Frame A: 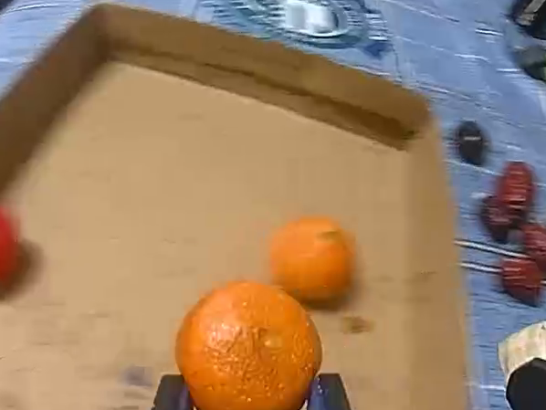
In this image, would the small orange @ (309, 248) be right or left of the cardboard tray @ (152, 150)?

Right.

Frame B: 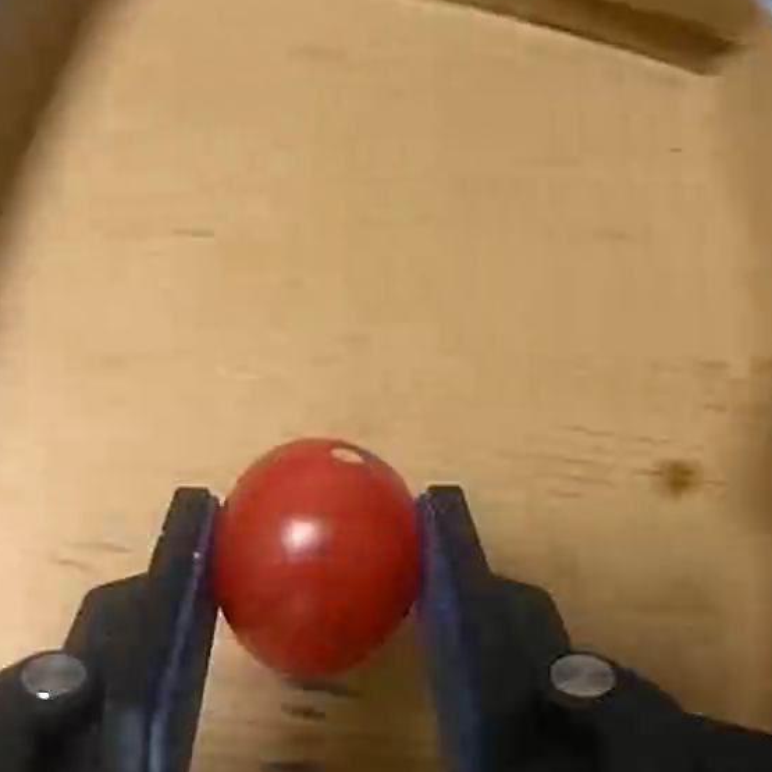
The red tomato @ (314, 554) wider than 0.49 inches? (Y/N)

Y.

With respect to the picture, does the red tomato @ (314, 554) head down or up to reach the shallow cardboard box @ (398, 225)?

Up.

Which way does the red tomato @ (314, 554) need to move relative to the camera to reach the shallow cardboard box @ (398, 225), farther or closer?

Farther.

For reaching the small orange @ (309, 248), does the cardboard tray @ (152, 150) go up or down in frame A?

Down.

